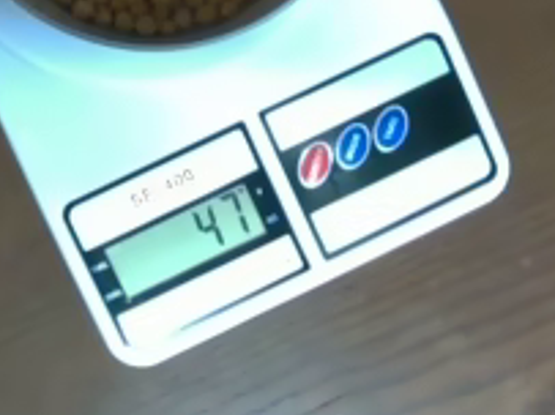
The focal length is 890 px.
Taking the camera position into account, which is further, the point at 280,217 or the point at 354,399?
the point at 354,399

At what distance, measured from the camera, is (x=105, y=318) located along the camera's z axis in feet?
0.967

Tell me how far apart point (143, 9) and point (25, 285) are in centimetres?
10.8

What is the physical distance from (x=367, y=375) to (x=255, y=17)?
0.467ft

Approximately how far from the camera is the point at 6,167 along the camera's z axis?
12.11 inches

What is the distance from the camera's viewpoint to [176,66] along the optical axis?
276 mm

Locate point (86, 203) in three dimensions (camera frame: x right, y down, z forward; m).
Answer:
(-0.064, -0.001, 0.289)

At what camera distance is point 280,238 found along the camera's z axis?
304mm

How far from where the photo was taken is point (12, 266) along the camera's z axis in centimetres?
30.7

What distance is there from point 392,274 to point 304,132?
6.3 centimetres

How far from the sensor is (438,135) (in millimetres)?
312

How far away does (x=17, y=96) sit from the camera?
0.282 m

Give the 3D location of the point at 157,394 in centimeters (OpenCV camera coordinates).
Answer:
(-4.3, 6.6, 31.4)

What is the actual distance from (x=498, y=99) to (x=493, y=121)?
2.3cm

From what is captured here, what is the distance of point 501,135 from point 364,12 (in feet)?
0.235

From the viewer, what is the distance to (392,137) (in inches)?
12.16

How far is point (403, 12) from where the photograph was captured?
30.7cm

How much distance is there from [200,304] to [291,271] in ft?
0.107

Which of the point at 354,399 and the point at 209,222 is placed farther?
the point at 354,399

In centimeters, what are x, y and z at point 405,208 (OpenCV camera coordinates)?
(4.3, 0.0, 31.2)
